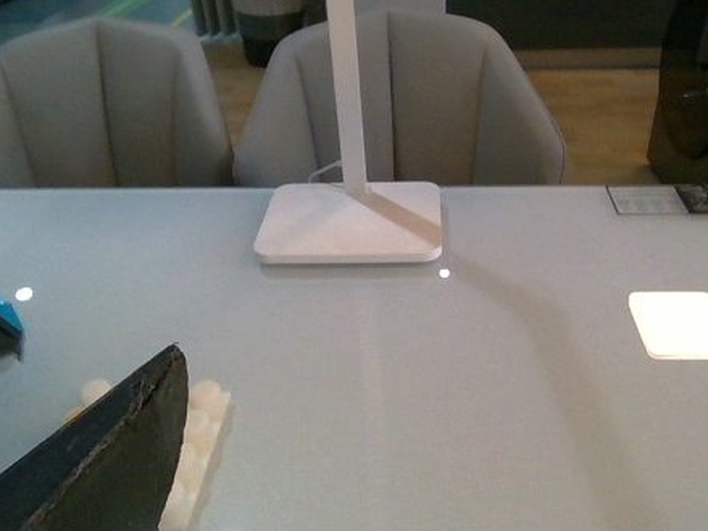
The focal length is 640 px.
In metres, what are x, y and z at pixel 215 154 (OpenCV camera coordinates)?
(-0.216, -0.175, 1.014)

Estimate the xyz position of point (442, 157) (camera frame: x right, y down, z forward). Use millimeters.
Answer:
(153, -186, 1092)

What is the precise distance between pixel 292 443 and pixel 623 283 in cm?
39.8

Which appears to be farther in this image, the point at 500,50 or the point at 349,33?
the point at 500,50

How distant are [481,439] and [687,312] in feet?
0.918

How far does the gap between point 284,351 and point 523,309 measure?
249mm

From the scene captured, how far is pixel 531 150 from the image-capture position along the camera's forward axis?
3.214 feet

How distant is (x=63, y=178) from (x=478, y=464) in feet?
2.843

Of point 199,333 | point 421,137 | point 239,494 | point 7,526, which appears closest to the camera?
point 7,526

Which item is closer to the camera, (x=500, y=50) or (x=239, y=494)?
(x=239, y=494)

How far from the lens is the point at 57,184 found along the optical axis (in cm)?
109.0

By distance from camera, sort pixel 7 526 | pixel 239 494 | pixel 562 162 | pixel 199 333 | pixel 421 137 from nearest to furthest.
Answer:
pixel 7 526 < pixel 239 494 < pixel 199 333 < pixel 562 162 < pixel 421 137

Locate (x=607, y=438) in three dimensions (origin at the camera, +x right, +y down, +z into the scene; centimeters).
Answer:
(21.1, 14.3, 52.7)

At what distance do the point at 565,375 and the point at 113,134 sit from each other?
82.5 cm

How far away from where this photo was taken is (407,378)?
599 mm

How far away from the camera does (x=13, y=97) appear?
1.045 metres

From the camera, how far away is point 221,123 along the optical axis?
102.5cm

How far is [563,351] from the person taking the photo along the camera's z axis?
615 mm

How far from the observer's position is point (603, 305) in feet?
2.178

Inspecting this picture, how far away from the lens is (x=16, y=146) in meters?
1.062

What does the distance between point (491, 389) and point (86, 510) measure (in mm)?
536

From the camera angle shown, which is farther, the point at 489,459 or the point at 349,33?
the point at 349,33

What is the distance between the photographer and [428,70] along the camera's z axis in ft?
3.450
